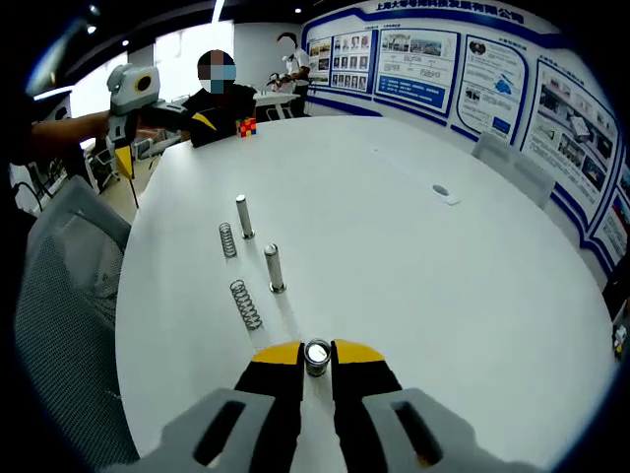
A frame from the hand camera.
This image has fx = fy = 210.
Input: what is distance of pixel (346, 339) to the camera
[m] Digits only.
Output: 0.168
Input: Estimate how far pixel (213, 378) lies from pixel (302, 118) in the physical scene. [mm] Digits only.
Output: 910
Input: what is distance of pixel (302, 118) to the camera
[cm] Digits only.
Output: 77.1
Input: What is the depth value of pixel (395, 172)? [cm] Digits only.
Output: 41.3
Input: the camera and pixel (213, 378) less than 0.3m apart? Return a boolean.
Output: true
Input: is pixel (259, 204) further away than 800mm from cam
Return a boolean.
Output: false
